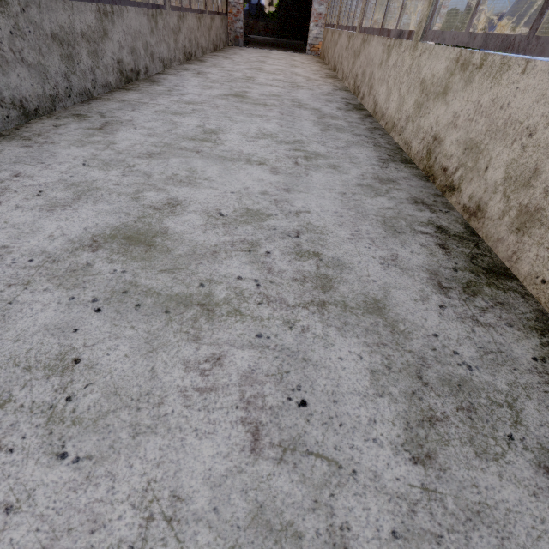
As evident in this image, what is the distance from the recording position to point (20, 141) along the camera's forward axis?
207cm

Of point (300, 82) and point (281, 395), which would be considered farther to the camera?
point (300, 82)

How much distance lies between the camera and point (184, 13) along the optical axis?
18.7 ft

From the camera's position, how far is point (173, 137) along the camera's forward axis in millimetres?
2416

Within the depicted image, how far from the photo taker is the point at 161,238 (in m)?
1.35

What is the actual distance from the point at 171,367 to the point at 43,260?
31.6 inches

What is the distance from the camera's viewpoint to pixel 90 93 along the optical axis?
3.13 metres

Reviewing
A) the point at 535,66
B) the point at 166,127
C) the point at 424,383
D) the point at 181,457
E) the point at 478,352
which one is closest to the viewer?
the point at 181,457

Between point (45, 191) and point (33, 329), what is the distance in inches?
41.5

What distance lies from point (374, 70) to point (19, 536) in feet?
16.7

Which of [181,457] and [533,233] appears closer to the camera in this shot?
[181,457]

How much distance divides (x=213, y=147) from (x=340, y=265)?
5.43ft

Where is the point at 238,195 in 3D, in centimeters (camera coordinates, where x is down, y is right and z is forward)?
(-50, -23, 174)

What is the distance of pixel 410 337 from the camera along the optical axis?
104 cm

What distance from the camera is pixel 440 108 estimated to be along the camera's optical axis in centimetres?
216

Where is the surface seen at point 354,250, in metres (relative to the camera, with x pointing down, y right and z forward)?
(-0.12, 0.41, 1.41)

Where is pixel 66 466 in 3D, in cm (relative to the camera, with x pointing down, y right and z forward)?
(46, -50, 66)

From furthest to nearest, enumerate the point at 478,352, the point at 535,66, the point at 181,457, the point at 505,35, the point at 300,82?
the point at 300,82, the point at 505,35, the point at 535,66, the point at 478,352, the point at 181,457

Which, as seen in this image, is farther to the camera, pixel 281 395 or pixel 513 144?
pixel 513 144

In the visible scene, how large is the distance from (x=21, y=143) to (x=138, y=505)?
2587 millimetres

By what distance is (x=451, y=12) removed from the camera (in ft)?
99.0

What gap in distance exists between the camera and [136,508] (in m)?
0.62

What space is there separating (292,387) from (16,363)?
843mm
